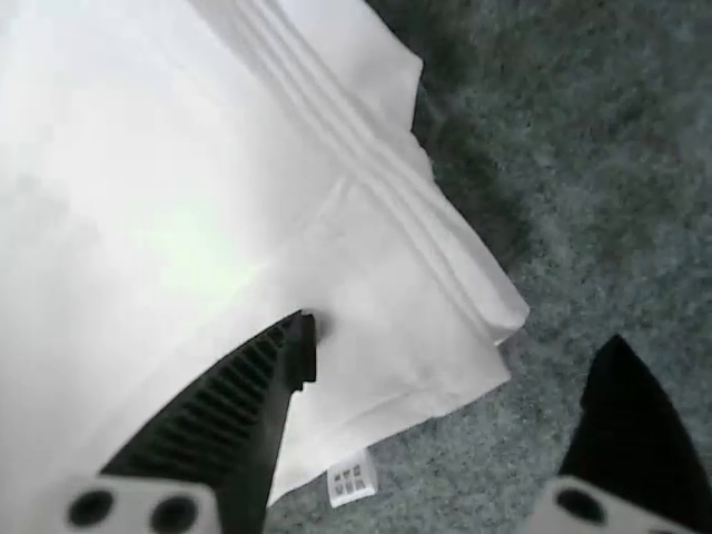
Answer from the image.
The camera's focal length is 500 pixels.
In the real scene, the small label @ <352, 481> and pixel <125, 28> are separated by 14 centimeters, point to point.
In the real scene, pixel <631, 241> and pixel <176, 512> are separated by 12 centimeters, point to point.
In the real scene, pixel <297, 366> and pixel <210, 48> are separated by 8 centimeters, point to point.
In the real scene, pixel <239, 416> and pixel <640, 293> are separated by 11 centimeters, point to point.
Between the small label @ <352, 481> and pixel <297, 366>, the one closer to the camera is pixel <297, 366>.
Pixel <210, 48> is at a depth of 12 centimeters.
